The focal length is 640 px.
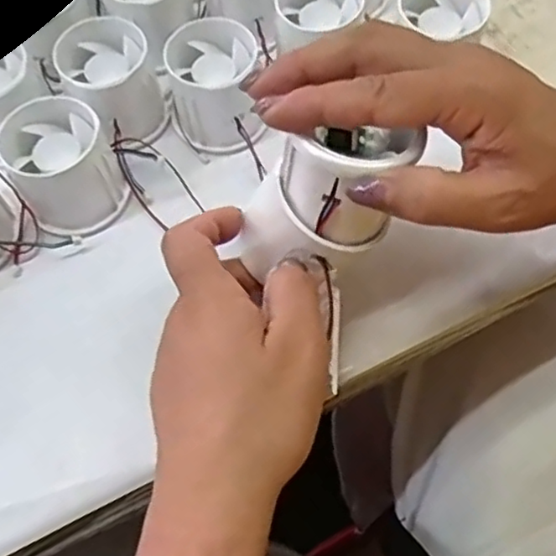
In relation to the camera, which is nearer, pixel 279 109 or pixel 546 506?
pixel 279 109

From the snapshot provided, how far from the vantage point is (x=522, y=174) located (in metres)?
0.24

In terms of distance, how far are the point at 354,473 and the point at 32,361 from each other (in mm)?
487

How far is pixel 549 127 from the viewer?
23.5 centimetres

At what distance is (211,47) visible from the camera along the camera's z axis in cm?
36.0

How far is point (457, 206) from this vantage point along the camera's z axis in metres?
0.23

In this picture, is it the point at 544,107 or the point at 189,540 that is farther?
the point at 544,107

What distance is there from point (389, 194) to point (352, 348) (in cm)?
10.7

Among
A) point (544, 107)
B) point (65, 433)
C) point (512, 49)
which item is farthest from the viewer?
point (512, 49)

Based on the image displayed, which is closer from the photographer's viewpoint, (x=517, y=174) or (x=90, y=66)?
(x=517, y=174)

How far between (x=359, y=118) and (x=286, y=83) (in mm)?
38

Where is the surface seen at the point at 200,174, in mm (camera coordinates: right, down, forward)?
(-45, -60, 369)

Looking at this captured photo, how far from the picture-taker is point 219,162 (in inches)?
14.48

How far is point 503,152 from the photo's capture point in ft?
0.77

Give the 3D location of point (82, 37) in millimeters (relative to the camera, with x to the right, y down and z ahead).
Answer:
(-109, -134, 360)

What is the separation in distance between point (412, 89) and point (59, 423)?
0.23m

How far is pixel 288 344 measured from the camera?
23.4 centimetres

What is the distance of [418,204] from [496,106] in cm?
4.4

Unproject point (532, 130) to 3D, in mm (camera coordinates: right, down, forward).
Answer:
(93, -54, 231)

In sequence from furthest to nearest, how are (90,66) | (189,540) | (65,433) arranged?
1. (90,66)
2. (65,433)
3. (189,540)

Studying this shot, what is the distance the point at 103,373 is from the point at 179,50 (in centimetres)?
18.2

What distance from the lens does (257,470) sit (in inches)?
8.76

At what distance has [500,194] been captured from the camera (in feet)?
0.76
